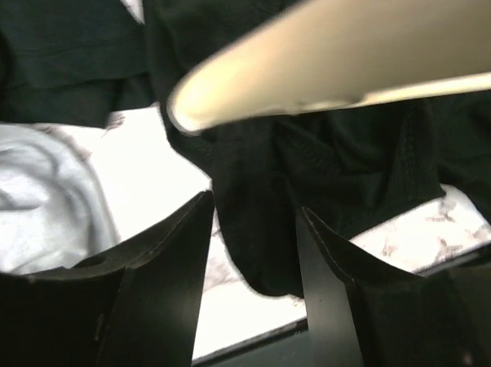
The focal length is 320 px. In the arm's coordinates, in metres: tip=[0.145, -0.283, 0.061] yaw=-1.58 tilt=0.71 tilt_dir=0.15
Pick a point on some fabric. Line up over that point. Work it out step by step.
Fabric: at (73, 63)
Where the gripper would land: (259, 199)
Error right in the picture: about -0.098 m
Error up in the picture: about 0.075 m
Picture right, in the arm's axes = (cos(yaw), sin(yaw)) = (cos(-1.58), sin(-1.58)) = (-0.009, -1.000)
Picture up, in the arm's axes = (-sin(yaw), cos(yaw)) = (1.000, -0.009)
Move = error right * picture right + error up * picture up = -0.098 * (-0.009, -1.000) + 0.075 * (1.000, -0.009) = (0.076, 0.097) m
Goal = tip + move = (0.145, -0.283) + (0.076, 0.097) = (0.221, -0.186) m
Distance to move = sqrt(0.076^2 + 0.097^2) = 0.123 m
Already lined up (within 0.02 m)? 0.123 >= 0.02, so no
